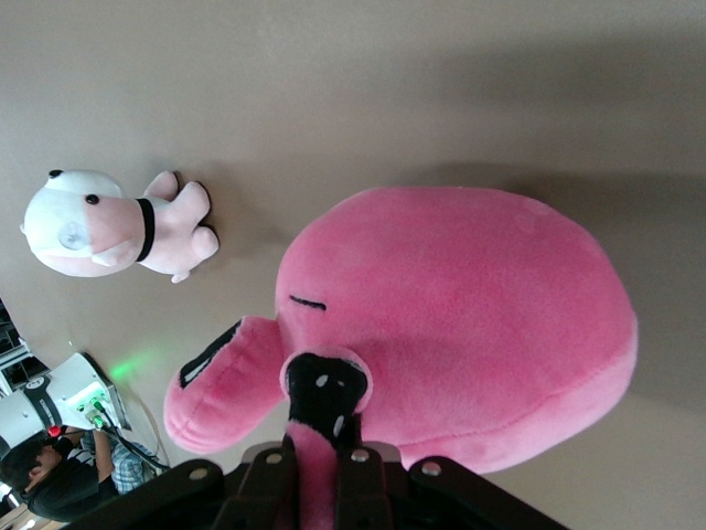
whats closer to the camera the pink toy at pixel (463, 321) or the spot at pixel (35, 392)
the pink toy at pixel (463, 321)
